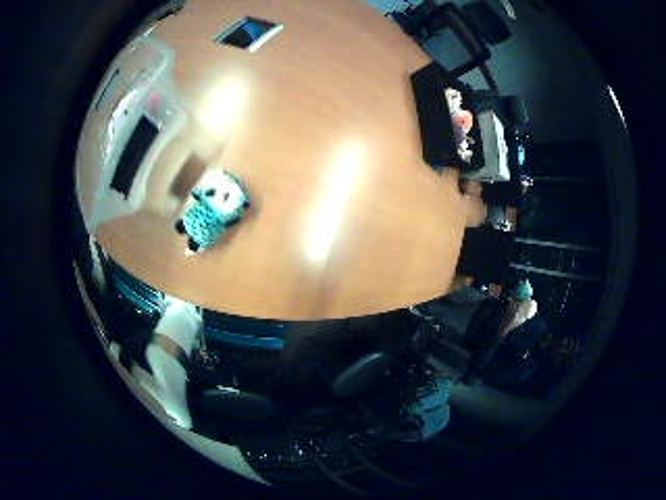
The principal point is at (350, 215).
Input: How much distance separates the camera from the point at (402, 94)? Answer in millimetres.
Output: 480 millimetres
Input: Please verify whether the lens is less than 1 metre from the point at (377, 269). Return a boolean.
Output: true
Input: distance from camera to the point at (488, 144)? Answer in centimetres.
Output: 56.0 centimetres
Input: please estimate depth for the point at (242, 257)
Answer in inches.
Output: 10.7 inches
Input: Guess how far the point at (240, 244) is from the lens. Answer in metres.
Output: 0.271 metres
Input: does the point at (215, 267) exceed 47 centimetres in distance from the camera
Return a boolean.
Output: false
